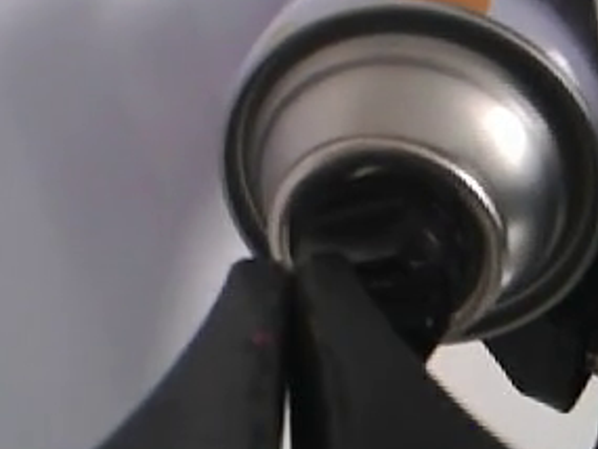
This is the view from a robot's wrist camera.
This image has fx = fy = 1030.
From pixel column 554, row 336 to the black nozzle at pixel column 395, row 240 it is 8.3cm.
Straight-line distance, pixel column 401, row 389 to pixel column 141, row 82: 16.6cm.
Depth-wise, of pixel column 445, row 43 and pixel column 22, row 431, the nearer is pixel column 445, row 43.
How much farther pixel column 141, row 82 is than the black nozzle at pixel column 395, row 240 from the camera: 10.6cm.
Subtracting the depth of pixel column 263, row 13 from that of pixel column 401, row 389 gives -18.1cm.
